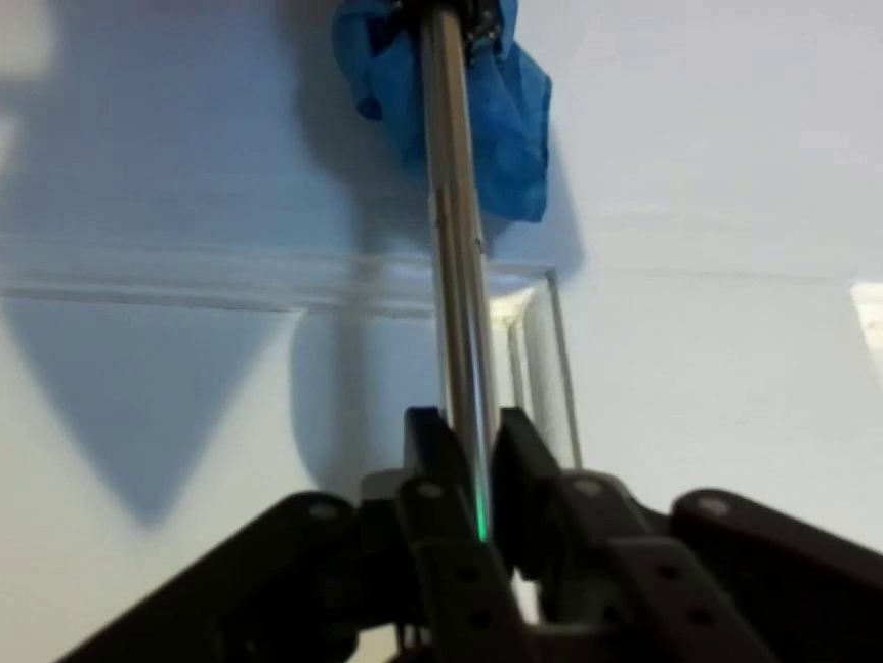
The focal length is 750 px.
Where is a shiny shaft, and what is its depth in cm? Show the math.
Location: (463, 329)
Endpoints: (434, 274), (483, 270)
Span in the image = sqrt((483 - 434)^2 + (274 - 270)^2) = 49 px
Real span: about 1.1 cm
Distance = focal length * real span / span in the image = 750 * 1.1 / 49 = 16.8 cm
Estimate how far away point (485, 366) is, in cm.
16.2
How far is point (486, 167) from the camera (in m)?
0.200
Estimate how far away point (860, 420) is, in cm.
22.5
